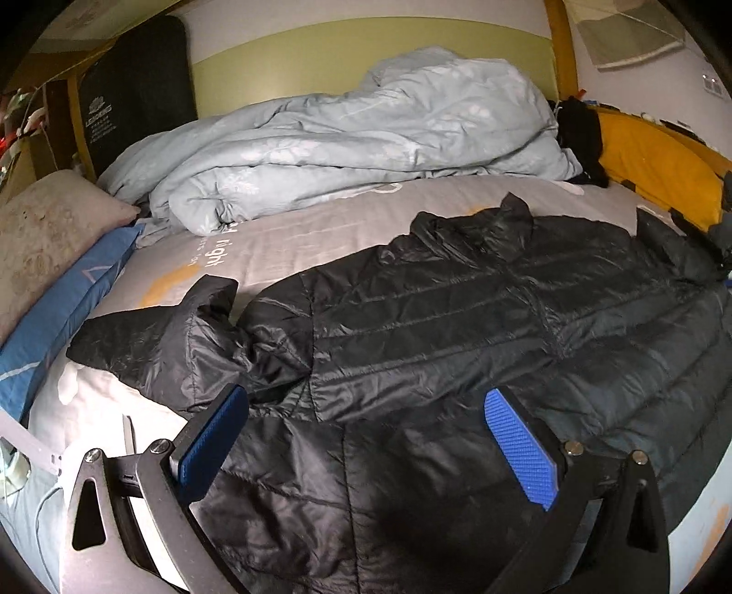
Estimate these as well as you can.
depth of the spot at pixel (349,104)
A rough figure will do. Approximately 22 in
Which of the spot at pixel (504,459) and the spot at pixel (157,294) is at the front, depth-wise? The spot at pixel (504,459)
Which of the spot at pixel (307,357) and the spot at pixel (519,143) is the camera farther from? The spot at pixel (519,143)
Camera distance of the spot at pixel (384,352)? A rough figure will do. Approximately 9 in
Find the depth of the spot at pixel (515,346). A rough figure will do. Approximately 8 in
